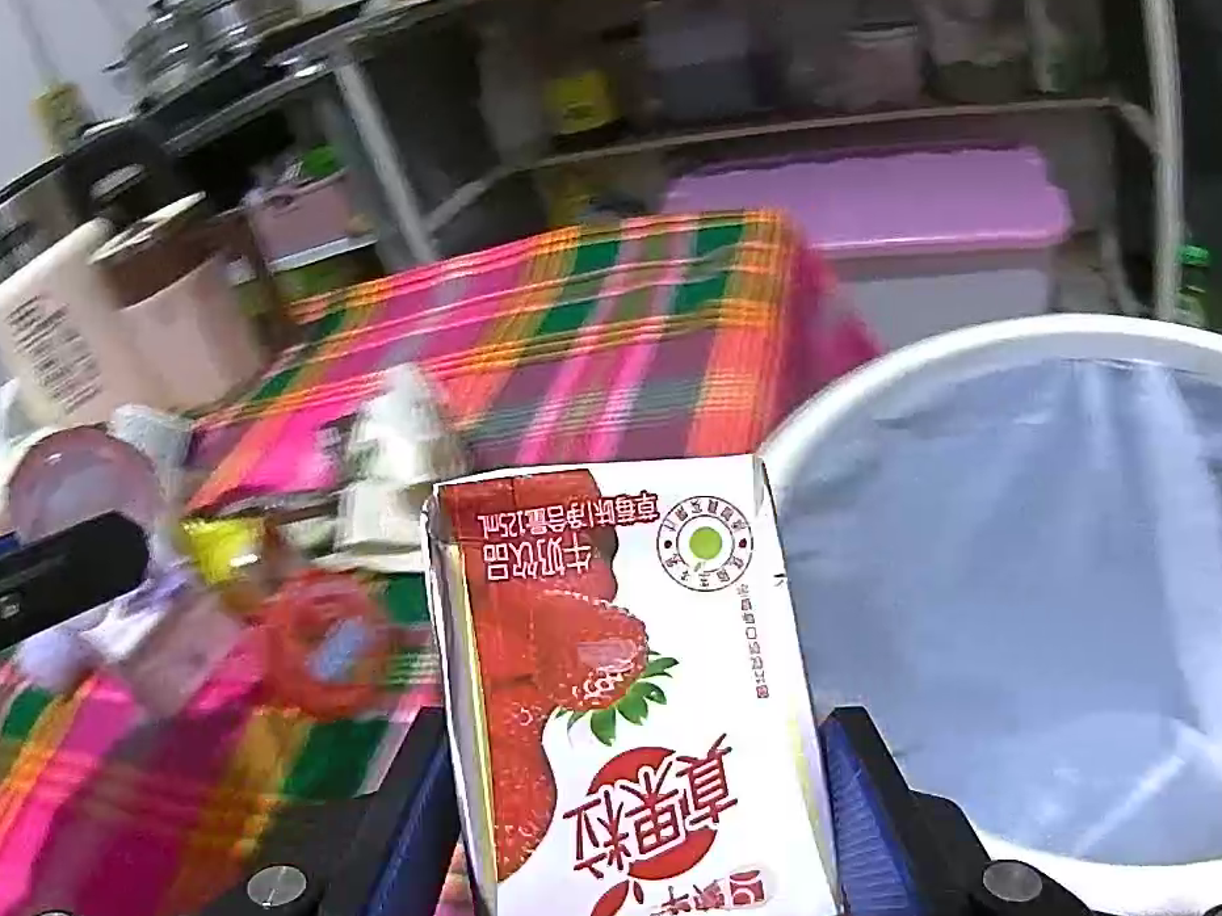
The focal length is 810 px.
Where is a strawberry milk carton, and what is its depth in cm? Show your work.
Position in the image: (635, 709)
Opposite edges: (450, 733), (806, 683)
Apparent size = √((806 − 450)² + (733 − 683)²) = 359 px
True size ≈ 4.8 cm
Depth = focal length × true size ÷ apparent size = 810 × 4.8 ÷ 359 = 10.8 cm
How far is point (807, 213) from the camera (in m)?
0.927
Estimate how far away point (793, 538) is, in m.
0.268
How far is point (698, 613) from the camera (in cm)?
11.0
